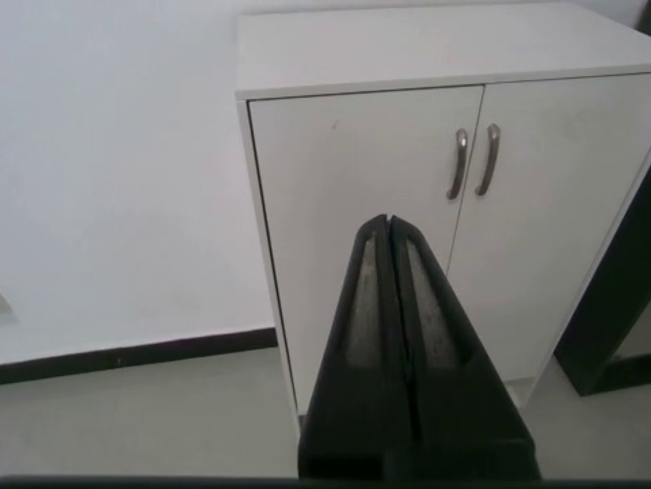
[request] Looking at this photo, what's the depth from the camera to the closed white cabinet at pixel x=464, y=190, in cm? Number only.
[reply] 54.8
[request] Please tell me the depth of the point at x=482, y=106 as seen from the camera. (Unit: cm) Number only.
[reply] 47.5
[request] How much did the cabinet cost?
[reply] Can't tell from the photo.
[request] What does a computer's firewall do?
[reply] Filters network traffic to block unwanted connections.
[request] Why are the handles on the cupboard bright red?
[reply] The handles aren't red; they are a silvery grey metal.
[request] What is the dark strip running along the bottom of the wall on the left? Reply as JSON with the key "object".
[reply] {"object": "baseboard"}
